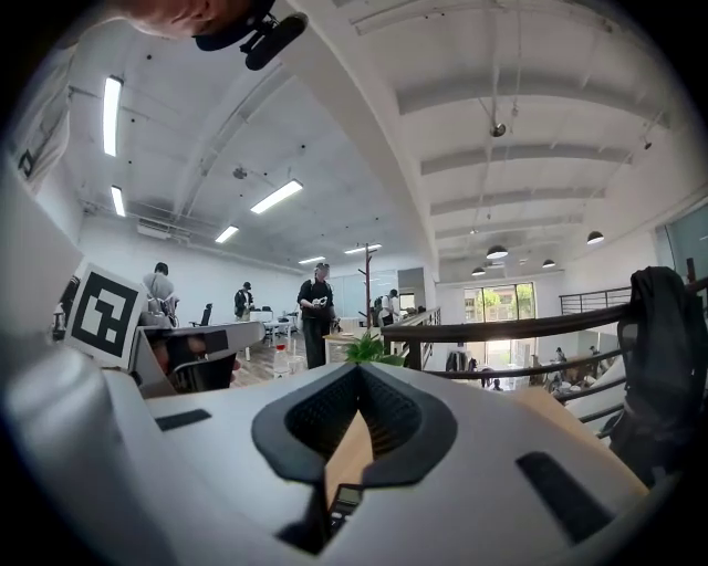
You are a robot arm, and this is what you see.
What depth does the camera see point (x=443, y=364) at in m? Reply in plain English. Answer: Looks like 3.09 m.
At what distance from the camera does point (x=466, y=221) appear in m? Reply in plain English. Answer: About 4.63 m.
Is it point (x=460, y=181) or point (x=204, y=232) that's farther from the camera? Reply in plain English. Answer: Probably point (x=204, y=232).
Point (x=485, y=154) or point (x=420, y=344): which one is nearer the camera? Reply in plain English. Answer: I'd say point (x=420, y=344).
